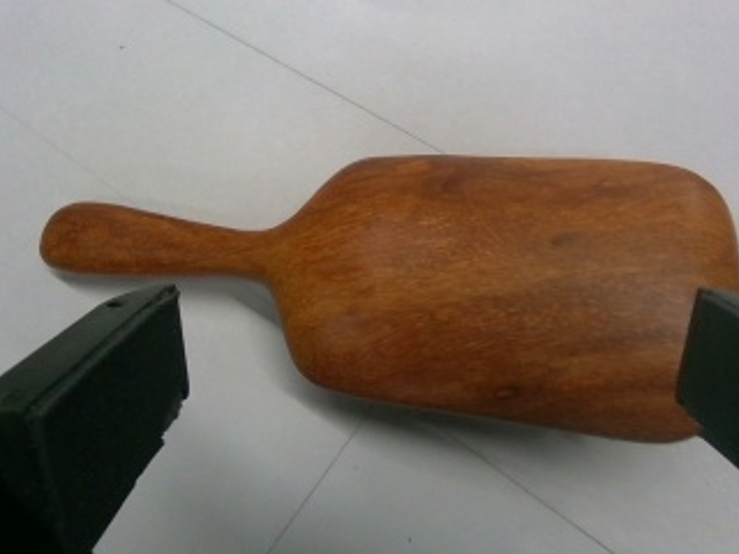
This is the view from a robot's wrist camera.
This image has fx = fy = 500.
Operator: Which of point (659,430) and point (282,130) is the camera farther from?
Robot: Point (282,130).
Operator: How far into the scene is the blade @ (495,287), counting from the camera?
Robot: 14.0 centimetres.
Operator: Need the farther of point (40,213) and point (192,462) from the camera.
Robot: Point (40,213).
